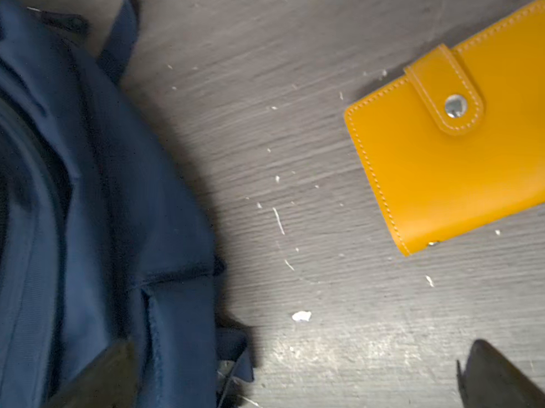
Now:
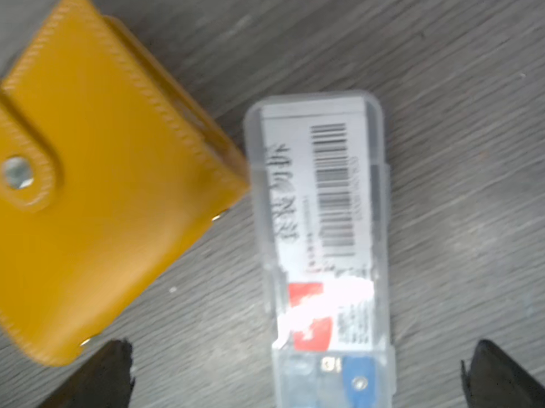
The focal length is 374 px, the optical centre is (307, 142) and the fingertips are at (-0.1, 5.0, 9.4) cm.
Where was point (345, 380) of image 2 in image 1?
out of view
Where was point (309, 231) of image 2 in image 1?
out of view
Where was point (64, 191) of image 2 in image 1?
[481, 128]
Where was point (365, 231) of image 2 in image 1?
out of view
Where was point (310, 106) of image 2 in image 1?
out of view
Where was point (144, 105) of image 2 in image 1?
out of view
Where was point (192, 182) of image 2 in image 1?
out of view
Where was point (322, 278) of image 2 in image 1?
out of view
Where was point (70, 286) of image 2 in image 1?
[452, 196]
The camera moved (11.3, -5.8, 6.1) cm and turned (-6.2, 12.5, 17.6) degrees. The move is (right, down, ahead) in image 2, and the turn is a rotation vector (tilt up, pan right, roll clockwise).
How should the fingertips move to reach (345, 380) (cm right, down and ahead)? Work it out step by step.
In image 1: out of view, so can't triangulate
Depth ≈ 12.9 cm
Right of the camera ≈ 1.3 cm
Down from the camera ≈ 7.7 cm
Offset = (right, down, depth) - fingertips = (1.3, 7.7, 12.9) - (-0.1, 5.0, 9.4) = (1.4, 2.7, 3.5) cm
Between the fingers? no
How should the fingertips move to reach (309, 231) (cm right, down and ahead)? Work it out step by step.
In image 1: out of view, so can't triangulate
Depth ≈ 11.9 cm
Right of the camera = (x - centre x) · depth / focal length = (309 - 307) · 11.9 / 374 = 0.1 cm
Down from the camera = (y - centre y) · depth / focal length = (231 - 142) · 11.9 / 374 = 2.8 cm
Offset = (right, down, depth) - fingertips = (0.1, 2.8, 11.9) - (-0.1, 5.0, 9.4) = (0.2, -2.2, 2.5) cm
Between the fingers? no
